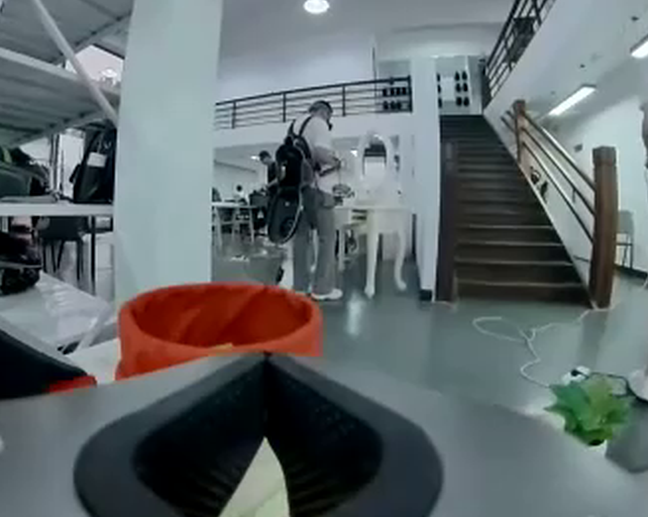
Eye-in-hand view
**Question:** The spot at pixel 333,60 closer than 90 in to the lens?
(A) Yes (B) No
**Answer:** (B) No

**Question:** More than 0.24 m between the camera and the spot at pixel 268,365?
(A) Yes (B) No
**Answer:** (B) No

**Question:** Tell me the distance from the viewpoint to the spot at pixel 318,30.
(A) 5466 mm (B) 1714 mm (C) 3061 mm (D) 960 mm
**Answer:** (A) 5466 mm

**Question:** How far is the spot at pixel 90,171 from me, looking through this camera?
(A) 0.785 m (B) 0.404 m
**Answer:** (A) 0.785 m

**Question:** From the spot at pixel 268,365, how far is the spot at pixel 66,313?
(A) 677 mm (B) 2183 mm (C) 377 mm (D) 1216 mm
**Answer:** (D) 1216 mm

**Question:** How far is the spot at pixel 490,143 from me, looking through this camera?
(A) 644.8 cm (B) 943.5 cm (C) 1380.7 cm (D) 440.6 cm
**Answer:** (D) 440.6 cm

